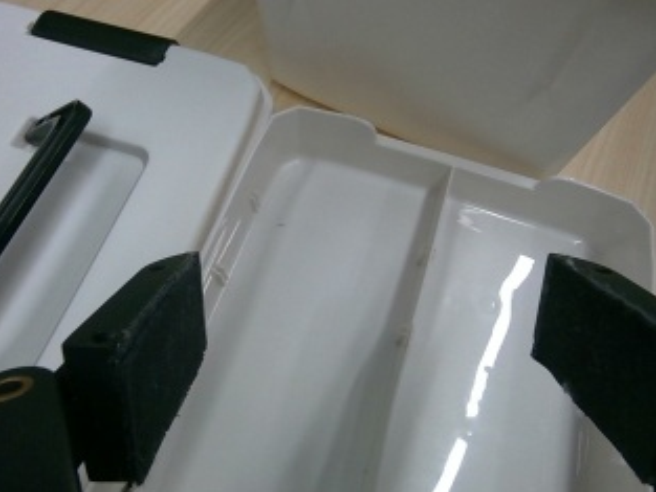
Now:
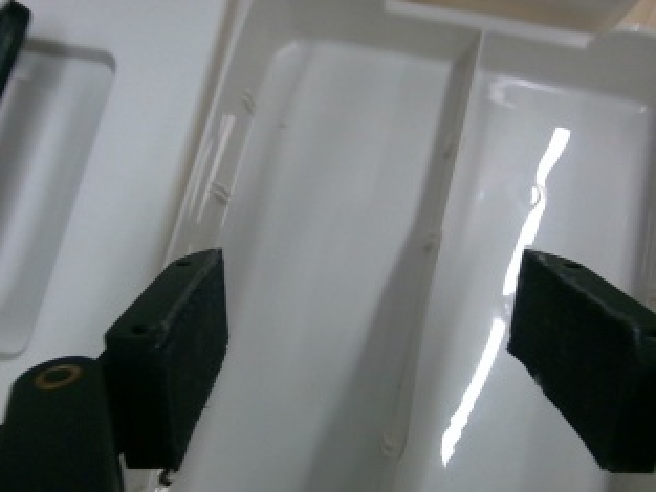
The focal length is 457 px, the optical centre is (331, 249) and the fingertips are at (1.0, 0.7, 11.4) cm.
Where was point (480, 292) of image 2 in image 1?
[444, 387]
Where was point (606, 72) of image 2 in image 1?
[550, 209]
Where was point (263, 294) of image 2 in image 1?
[246, 371]
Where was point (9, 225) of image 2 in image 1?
[24, 283]
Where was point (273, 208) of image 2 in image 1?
[265, 294]
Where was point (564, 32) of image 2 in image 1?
[516, 176]
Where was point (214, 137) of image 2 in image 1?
[224, 225]
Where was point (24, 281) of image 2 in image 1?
[26, 336]
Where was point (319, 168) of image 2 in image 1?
[309, 263]
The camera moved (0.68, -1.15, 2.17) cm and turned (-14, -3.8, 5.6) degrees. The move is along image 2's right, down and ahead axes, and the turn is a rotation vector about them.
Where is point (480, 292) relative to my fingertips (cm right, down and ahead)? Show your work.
Match in image 1: (444, 387)
Lens distortion: small
Without the rotation = (444, 387) rotated by (14, 3.8, -5.6) degrees = (479, 260)
Disparity in y = 260 - 292 = -32 px
Pixels from centre = 260 - 249 = 11 px
Depth = (focal length * move down - pixels from centre * move ahead) / disparity = (457 * (-1.15) - 11 * 2.17) / (-32) = (-525.55 - 23.87) / (-32) = -549.42 / (-32) = 17.2 cm
Right of the camera = (x - centre x) * depth / focal length = (480 - 331) * 17.2 / 457 = 5.6 cm
Down from the camera = (y - centre y) * depth / focal length = (292 - 249) * 17.2 / 457 = 1.6 cm
From the fingertips = (right, down, depth) - fingertips = (5.6, 1.6, 17.2) - (1.0, 0.7, 11.4) = (4.6, 0.9, 5.8) cm
Between the fingers? no
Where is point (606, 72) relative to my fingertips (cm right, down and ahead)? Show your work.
Match in image 1: (550, 209)
Lens distortion: small
Without the rotation = (550, 209) rotated by (14, 3.8, -5.6) degrees = (592, 62)
Disparity in x = 592 - 606 = -14 px
Pixels from centre = 592 - 331 = 261 px
Depth = (focal length * move right - pixels from centre * move ahead) / disparity = (457 * 0.68 - 261 * 2.17) / (-14) = (310.76 - 566.37) / (-14) = -255.61 / (-14) = 18.3 cm
Right of the camera ~ 11.2 cm
Down from the camera ~ -7.2 cm
From the fingertips = (right, down, depth) - fingertips = (11.2, -7.2, 18.3) - (1.0, 0.7, 11.4) = (10.2, -7.9, 6.9) cm
Between the fingers? no
